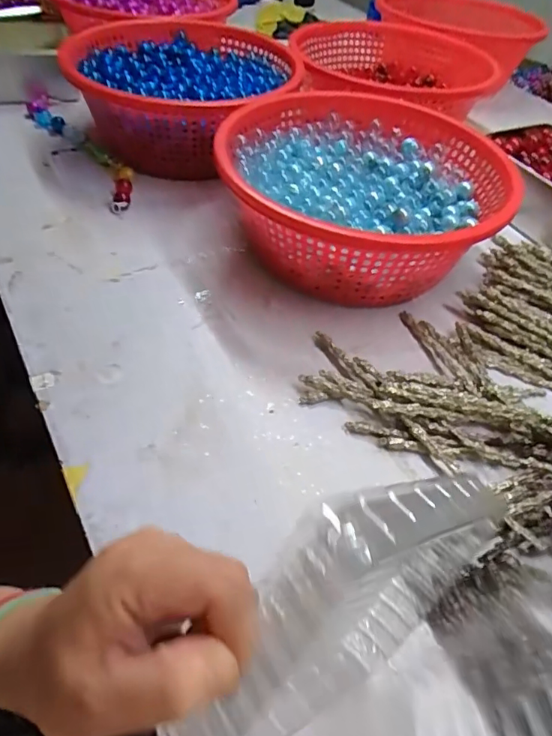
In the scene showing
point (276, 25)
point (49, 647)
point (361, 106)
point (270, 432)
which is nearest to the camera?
point (49, 647)

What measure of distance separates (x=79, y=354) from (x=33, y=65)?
59.2 centimetres

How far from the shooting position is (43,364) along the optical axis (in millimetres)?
525

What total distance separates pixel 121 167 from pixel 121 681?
0.729 m

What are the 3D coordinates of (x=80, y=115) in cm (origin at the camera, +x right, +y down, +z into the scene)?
(-35.9, -46.3, 93.1)

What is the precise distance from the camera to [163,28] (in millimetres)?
905

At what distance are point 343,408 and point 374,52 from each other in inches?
33.88

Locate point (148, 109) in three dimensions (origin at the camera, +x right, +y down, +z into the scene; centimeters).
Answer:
(-16.6, -33.7, 65.9)

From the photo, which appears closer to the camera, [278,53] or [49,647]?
[49,647]

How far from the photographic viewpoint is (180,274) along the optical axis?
63.2cm

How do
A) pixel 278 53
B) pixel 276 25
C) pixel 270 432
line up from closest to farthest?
pixel 270 432
pixel 278 53
pixel 276 25

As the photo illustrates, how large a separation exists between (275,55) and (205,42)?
0.147m

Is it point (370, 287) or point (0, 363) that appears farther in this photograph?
point (0, 363)

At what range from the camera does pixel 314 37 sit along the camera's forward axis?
0.931 metres

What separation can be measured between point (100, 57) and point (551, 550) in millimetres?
900

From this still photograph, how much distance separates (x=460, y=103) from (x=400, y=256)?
47.5cm

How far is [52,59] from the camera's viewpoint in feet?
2.661

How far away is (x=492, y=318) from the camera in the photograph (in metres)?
0.600

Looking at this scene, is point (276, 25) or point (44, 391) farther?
point (276, 25)

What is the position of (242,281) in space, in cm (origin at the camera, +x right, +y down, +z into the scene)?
(-4.2, -11.0, 64.5)

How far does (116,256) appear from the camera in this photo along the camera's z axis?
647 millimetres

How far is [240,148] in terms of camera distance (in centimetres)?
63.9

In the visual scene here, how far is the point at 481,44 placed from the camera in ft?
3.098
